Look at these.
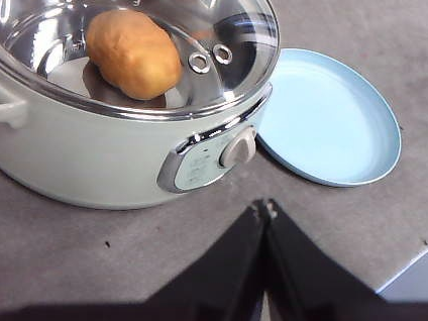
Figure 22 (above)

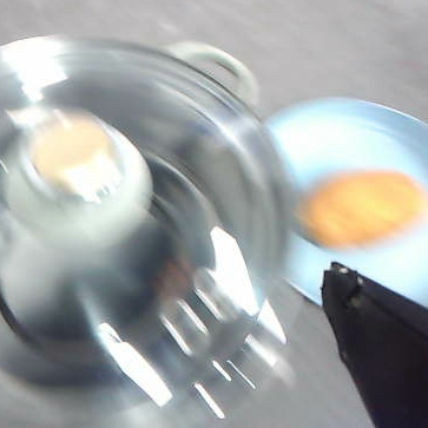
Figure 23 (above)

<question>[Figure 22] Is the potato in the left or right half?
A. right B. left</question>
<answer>B</answer>
